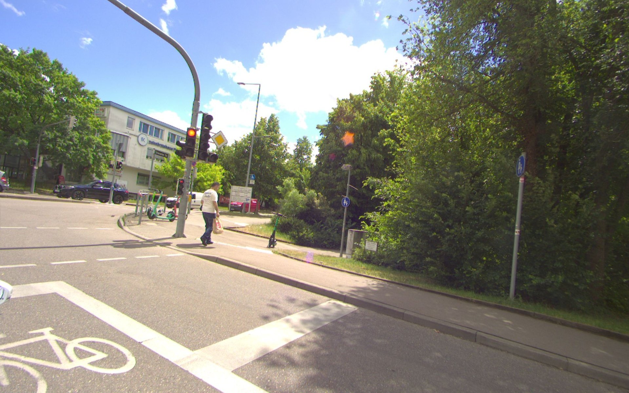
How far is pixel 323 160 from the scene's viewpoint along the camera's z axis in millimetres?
24577

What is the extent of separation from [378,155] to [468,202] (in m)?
14.0

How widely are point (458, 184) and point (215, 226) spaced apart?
20.9 feet

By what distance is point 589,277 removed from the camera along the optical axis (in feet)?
21.9

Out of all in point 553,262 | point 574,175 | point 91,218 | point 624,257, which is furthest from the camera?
point 91,218

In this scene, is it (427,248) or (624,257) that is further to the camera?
(624,257)

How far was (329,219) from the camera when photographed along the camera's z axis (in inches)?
810

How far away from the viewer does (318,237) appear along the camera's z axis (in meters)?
19.6

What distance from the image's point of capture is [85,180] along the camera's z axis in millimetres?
38730

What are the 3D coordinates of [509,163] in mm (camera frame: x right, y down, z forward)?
(4325, -893, 7228)

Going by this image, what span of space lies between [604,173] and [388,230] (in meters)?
7.02

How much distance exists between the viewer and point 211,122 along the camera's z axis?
9845 millimetres

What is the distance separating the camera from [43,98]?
27403 mm

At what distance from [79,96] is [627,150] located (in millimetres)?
37713

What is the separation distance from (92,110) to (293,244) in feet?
87.3

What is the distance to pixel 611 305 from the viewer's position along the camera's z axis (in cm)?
775

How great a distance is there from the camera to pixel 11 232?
7.45m

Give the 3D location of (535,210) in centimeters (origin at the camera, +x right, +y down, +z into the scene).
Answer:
(505, 12, 742)

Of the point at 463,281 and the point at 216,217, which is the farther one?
the point at 216,217

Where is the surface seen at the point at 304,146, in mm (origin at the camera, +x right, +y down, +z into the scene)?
(-1212, -6270, 35669)

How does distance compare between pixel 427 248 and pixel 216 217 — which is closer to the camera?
pixel 427 248

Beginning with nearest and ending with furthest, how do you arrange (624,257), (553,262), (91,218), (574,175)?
(553,262) → (574,175) → (624,257) → (91,218)

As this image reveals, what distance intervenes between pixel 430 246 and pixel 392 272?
5.49 ft
